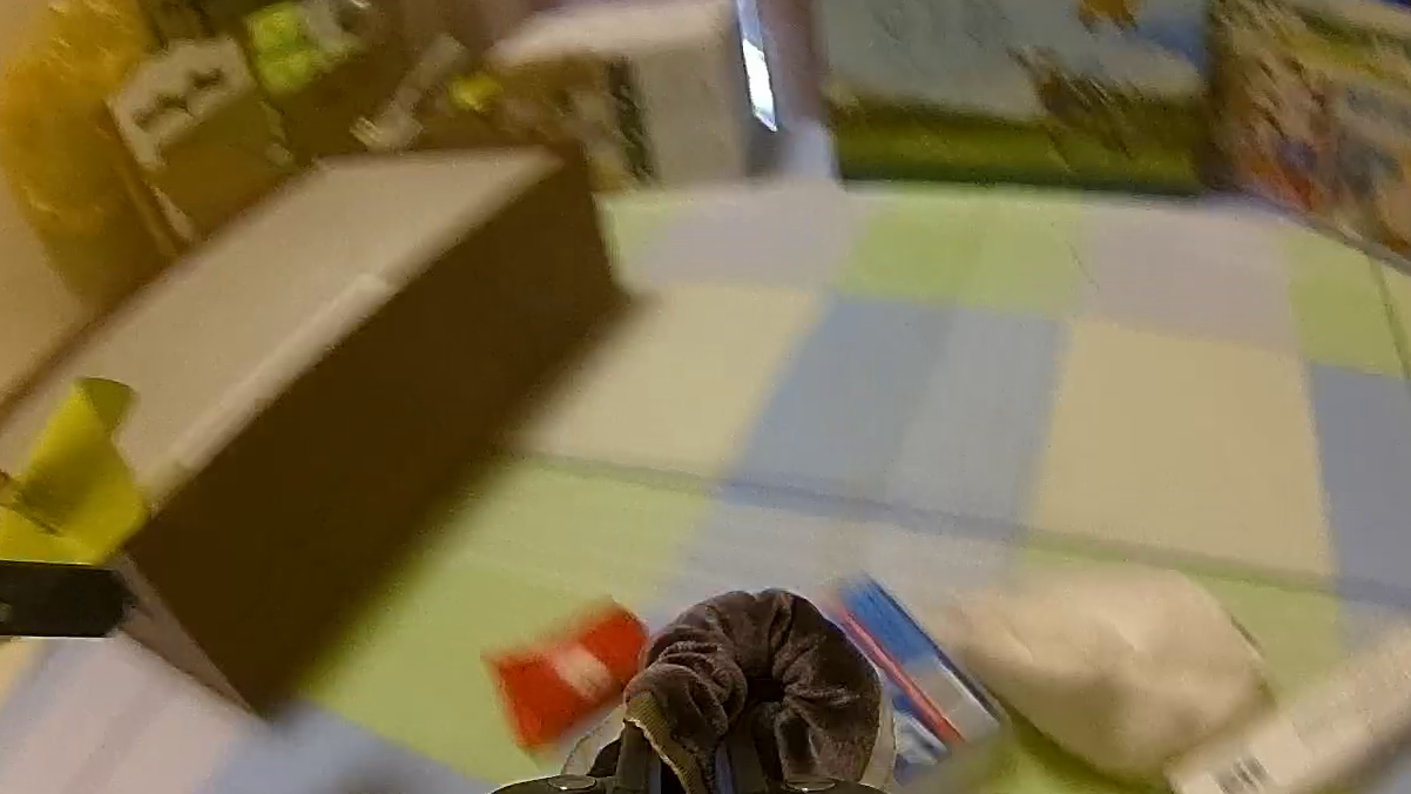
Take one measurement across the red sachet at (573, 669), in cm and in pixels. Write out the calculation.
Physical size ~ 3.6 cm
Opposite edges: (556, 631), (594, 714)
Size in pixels = sqrt((594 - 556)**2 + (714 - 631)**2) = 91 px
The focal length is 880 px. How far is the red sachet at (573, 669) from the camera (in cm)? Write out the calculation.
Depth = focal length * physical size / size in pixels = 880 * 3.6 / 91 = 34.8 cm
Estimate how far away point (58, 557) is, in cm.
19.7
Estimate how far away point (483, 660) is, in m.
0.368
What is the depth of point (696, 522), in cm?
40.6
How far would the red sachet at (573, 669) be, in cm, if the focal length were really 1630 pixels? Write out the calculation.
Depth = focal length * physical size / size in pixels = 1630 * 3.6 / 91 = 64.5 cm
